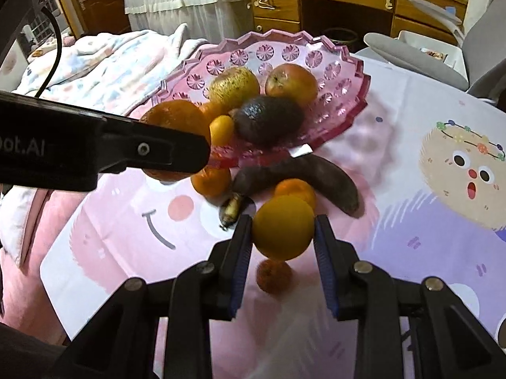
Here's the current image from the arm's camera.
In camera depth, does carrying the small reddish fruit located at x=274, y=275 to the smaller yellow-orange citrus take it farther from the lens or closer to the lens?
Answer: Closer.
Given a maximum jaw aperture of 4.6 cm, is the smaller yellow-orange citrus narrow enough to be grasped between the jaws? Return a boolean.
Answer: True
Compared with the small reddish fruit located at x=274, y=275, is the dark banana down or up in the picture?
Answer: Up.
